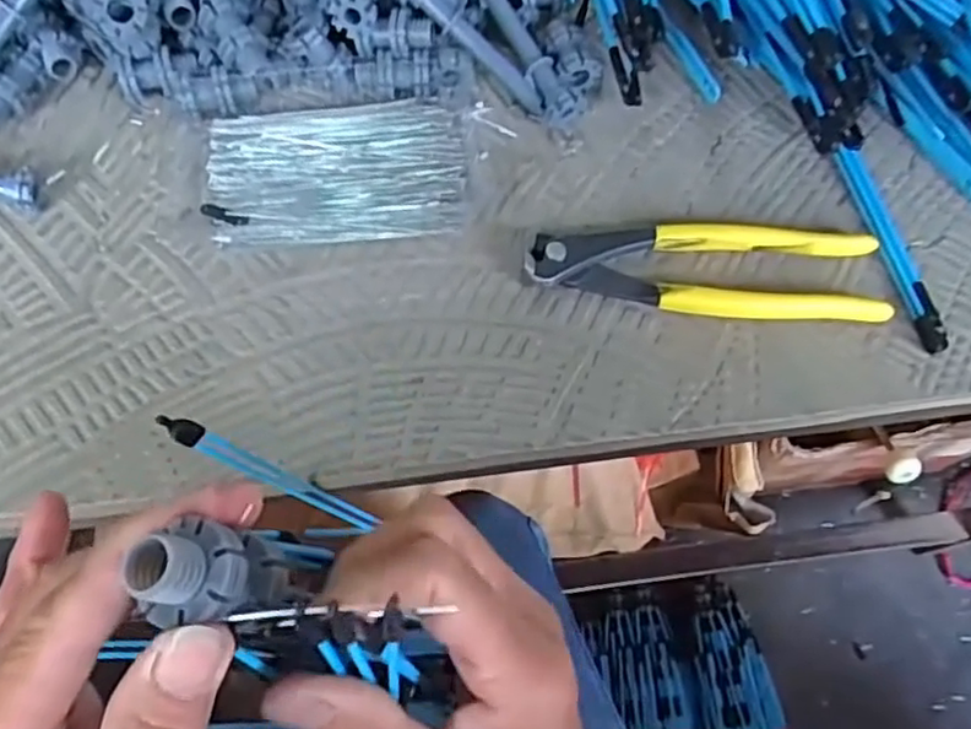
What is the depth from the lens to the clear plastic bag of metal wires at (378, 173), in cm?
39.0
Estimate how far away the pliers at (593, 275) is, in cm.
36.6
